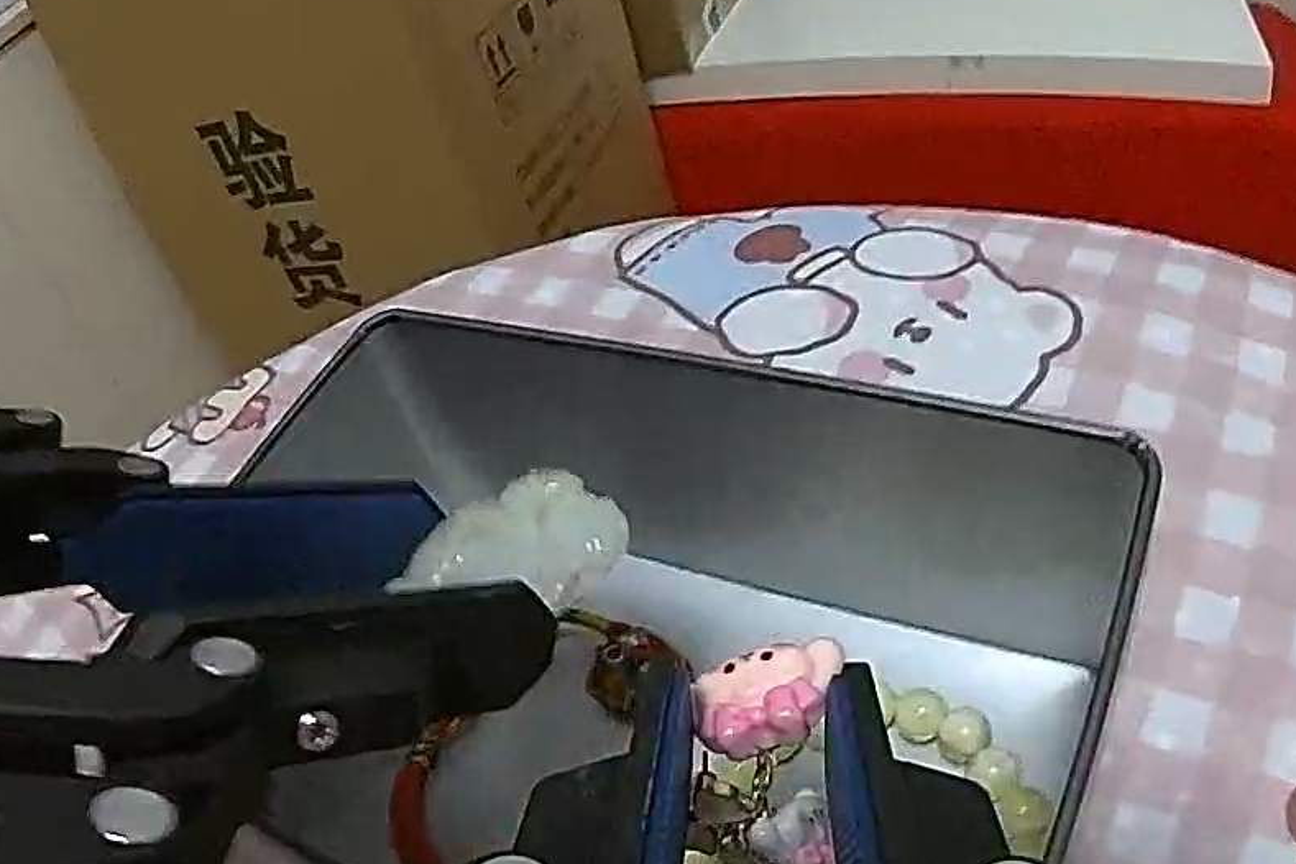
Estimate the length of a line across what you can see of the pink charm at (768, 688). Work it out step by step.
Physical span ≈ 1.3 cm
Opposite edges: (757, 650), (786, 744)
Span in pixels = √((786 − 757)² + (744 − 650)²) = 98 px
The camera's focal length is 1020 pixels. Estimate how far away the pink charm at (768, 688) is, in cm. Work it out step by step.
Depth = focal length × physical span / span in pixels = 1020 × 1.3 / 98 = 13.5 cm
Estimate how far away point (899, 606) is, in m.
0.19
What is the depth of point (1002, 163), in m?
1.00
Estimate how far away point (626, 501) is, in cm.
19.9
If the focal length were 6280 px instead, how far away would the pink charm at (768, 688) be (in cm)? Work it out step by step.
Depth = focal length × physical span / span in pixels = 6280 × 1.3 / 98 = 83.3 cm
